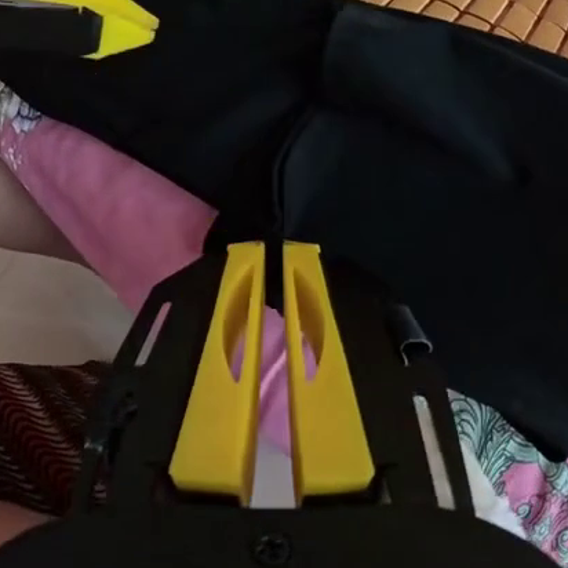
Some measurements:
point (554, 415) distance from lens (millimeters): 141
estimated 3D distance, point (272, 42) to point (404, 389) (millimeters): 207
further back: point (272, 42) or point (559, 485): point (272, 42)
point (247, 201) camera depth (millimeters): 189
point-to-point distance point (247, 201)–point (559, 485) (millimeters): 208
point (374, 146) farther than point (404, 389) by (millimeters): 103
sensor-to-point (281, 532) distance (millimeters): 49
